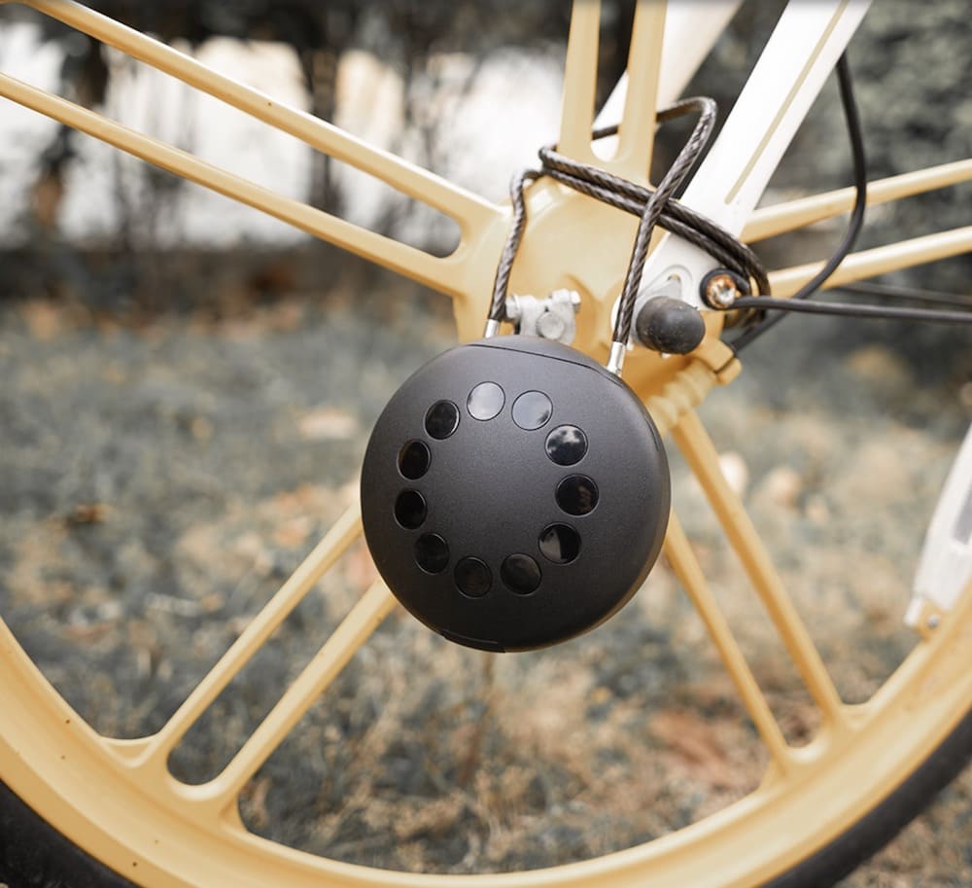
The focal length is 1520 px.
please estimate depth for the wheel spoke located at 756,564 52.5 centimeters
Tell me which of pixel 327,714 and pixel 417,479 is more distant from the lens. pixel 327,714
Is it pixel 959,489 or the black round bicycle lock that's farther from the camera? pixel 959,489
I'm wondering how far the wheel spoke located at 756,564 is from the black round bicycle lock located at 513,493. 16.3 centimeters
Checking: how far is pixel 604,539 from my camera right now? 39.5 centimeters
